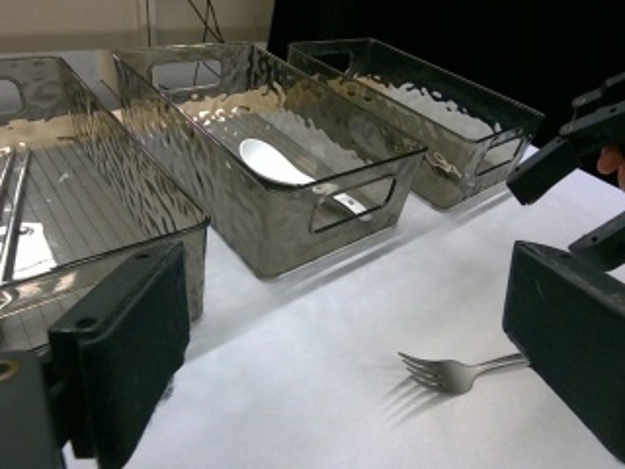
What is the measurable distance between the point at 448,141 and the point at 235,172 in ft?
0.665

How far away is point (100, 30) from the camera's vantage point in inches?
30.32

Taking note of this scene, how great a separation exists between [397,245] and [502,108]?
0.245 metres

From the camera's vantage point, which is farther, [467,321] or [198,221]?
[467,321]

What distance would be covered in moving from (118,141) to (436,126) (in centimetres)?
26.4

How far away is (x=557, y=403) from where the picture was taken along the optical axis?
26.0cm

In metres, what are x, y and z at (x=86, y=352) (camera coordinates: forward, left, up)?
(0.063, 0.033, -0.018)

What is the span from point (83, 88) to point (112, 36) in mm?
559

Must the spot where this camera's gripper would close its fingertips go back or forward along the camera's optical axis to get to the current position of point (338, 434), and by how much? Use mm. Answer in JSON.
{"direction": "forward", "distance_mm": 108}

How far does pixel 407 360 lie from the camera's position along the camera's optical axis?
26.6 cm

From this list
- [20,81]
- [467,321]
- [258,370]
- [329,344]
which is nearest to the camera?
[258,370]

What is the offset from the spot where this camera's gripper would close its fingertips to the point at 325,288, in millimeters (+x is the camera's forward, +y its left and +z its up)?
(191, 1, -31)

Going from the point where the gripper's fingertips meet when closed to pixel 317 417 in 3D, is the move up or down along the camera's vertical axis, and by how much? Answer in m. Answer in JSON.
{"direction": "down", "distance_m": 0.091}

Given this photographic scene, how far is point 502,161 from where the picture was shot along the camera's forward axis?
1.440ft

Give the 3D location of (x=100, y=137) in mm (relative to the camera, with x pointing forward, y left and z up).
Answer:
(331, 166, 76)

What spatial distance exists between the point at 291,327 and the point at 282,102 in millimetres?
285

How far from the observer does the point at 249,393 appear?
0.758ft

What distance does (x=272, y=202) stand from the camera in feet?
0.841

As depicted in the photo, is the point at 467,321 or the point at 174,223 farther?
the point at 467,321

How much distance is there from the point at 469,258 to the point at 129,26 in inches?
30.33

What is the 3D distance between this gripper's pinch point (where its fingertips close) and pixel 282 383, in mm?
150

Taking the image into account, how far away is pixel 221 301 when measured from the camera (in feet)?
0.910

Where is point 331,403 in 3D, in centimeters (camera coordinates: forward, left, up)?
(23.5, -1.0, -9.4)

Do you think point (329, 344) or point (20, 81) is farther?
point (20, 81)

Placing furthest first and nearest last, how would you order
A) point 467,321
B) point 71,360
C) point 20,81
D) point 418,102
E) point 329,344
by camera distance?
1. point 418,102
2. point 20,81
3. point 467,321
4. point 329,344
5. point 71,360

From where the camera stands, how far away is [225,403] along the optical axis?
0.738ft

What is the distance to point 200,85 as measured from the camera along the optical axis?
465 millimetres
